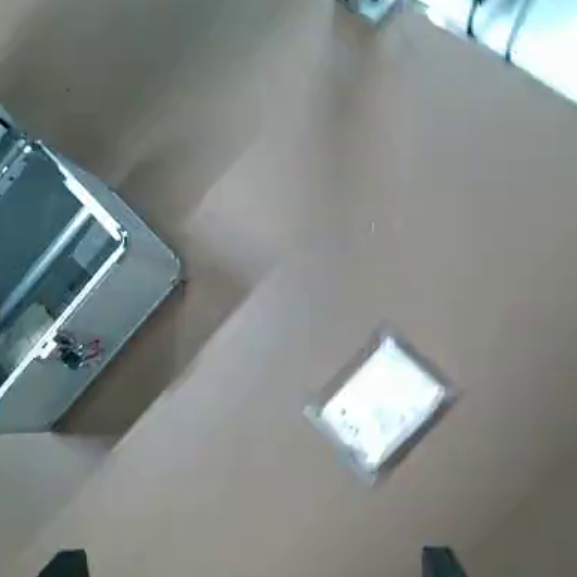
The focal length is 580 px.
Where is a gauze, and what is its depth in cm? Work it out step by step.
Pixel: (380, 401)
Edge pixels: (340, 444), (425, 359)
Size in pixels = √((425 - 340)² + (444 - 359)²) = 120 px
Actual size ≈ 11.3 cm
Distance = focal length × actual size / size in pixels = 580 × 11.3 / 120 = 54.6 cm
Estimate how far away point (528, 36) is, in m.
0.535
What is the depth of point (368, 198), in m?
0.566
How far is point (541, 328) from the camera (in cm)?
50.6
